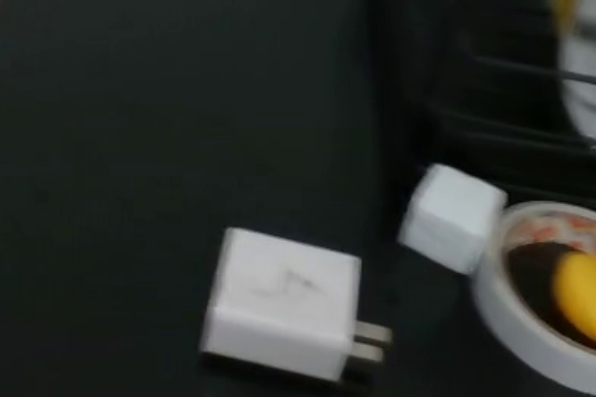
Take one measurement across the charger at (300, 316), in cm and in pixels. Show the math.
Physical size ≈ 5.0 cm
Opposite edges: (288, 371), (317, 247)
Apparent size = sqrt((317 - 288)^2 + (371 - 247)^2) = 127 px
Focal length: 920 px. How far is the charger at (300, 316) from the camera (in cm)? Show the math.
Distance from the camera = focal length * physical size / apparent size = 920 * 5.0 / 127 = 36.2 cm
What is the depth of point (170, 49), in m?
0.522
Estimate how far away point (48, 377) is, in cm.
33.9
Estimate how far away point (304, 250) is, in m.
0.372
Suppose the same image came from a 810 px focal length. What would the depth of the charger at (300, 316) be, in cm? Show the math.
Distance from the camera = focal length * physical size / apparent size = 810 * 5.0 / 127 = 31.9 cm
